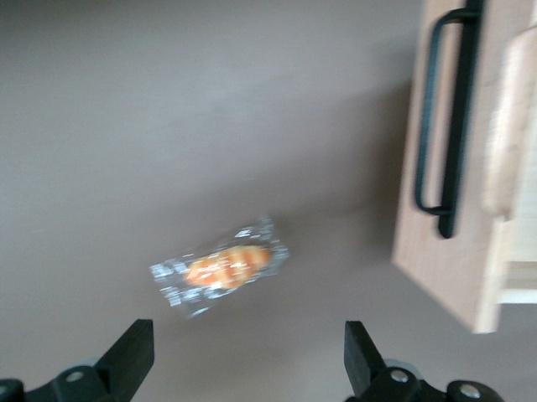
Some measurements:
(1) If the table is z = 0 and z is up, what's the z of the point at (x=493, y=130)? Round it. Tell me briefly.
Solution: Relative to the table, the height of the point at (x=493, y=130) is 0.26 m.
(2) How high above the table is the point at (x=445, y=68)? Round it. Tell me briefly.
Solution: Measured up from the table, the point at (x=445, y=68) is at 0.20 m.
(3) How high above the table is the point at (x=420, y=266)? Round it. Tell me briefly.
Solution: The point at (x=420, y=266) is 0.19 m above the table.
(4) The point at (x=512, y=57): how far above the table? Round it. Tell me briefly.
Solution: Measured up from the table, the point at (x=512, y=57) is at 0.27 m.
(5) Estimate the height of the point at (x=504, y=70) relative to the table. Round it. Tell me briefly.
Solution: The point at (x=504, y=70) is 0.26 m above the table.
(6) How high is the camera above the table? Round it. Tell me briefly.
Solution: The camera is 0.51 m above the table.
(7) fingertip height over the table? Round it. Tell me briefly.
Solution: The fingertips are 0.36 m off the table.
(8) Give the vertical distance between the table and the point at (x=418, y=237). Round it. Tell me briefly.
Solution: The point at (x=418, y=237) is 0.18 m above the table.
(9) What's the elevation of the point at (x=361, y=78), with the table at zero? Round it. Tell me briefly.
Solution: Relative to the table, the height of the point at (x=361, y=78) is 0.00 m.
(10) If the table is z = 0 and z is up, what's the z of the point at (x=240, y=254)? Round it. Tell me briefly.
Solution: The point at (x=240, y=254) is 0.02 m above the table.
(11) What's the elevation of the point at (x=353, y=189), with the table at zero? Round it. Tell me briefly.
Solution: Measured up from the table, the point at (x=353, y=189) is at 0.00 m.
